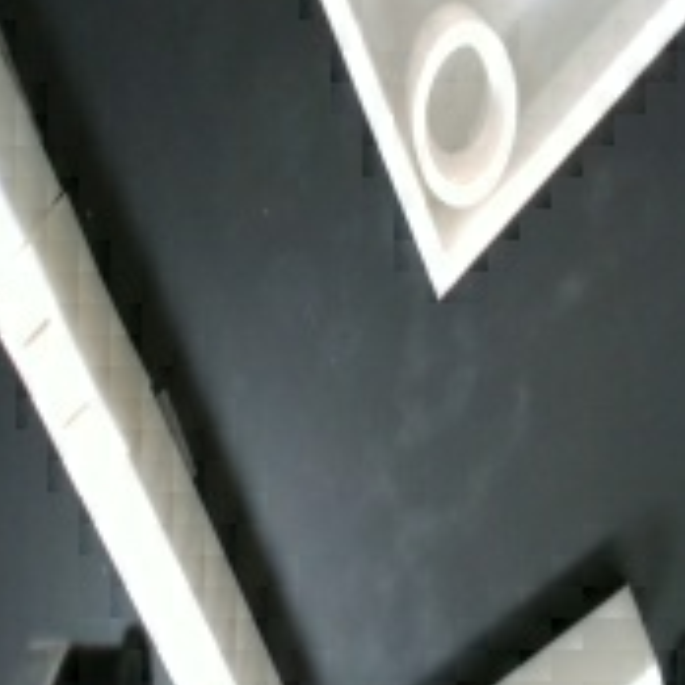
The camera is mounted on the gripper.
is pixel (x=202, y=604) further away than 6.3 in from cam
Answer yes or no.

Yes.

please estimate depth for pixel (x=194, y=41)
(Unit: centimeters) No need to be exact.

21 cm, roughly.

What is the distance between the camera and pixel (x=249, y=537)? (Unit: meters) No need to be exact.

About 0.26 m from the camera.

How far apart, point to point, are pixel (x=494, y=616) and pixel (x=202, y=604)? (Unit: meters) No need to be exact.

~0.13 m

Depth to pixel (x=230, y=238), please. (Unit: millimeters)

It's about 231 mm away.

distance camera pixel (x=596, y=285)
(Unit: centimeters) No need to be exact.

Its depth is about 24 cm.

